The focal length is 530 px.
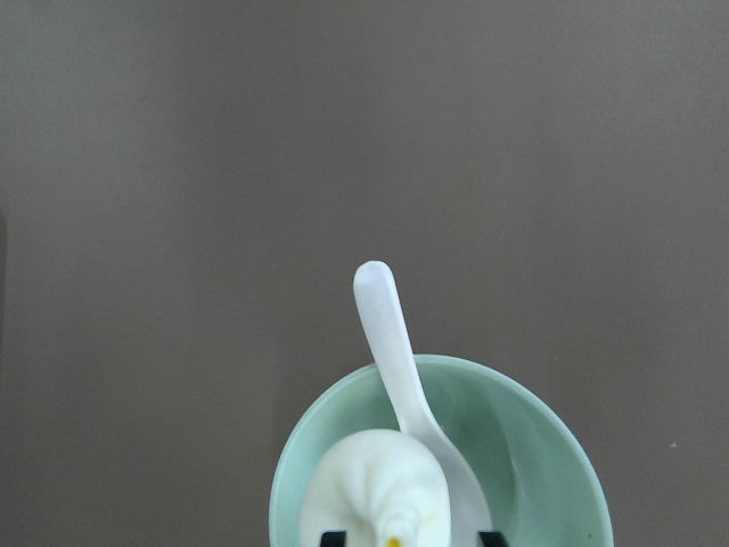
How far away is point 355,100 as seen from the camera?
306 mm

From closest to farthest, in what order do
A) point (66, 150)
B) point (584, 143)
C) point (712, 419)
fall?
point (712, 419)
point (584, 143)
point (66, 150)

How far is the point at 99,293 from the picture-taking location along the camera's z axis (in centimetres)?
33.3

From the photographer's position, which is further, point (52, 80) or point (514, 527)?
point (52, 80)

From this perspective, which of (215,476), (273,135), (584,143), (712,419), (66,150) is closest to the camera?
(712,419)

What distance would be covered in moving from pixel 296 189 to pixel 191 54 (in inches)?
4.92

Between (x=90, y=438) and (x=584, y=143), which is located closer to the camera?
(x=584, y=143)

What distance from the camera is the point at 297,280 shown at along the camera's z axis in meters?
0.297

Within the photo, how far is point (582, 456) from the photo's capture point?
0.749 feet

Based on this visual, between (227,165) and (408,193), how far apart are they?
0.115 m

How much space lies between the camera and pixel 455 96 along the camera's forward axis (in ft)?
0.951

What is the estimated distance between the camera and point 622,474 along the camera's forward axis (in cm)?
23.9

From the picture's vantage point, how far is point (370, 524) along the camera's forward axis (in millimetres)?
186

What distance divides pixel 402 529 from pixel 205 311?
0.597ft

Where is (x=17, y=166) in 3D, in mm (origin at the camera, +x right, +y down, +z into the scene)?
(-245, -74, 370)

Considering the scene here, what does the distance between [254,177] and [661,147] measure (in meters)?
0.219

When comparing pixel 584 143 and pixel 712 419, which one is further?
pixel 584 143

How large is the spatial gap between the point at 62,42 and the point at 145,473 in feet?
1.001

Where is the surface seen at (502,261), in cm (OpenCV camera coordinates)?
(7.0, -0.5, 26.9)

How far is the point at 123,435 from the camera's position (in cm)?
31.2

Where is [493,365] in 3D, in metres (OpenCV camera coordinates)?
(0.064, 0.046, 0.262)

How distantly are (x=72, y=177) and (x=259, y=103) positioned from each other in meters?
0.142

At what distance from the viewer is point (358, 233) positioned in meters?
0.292
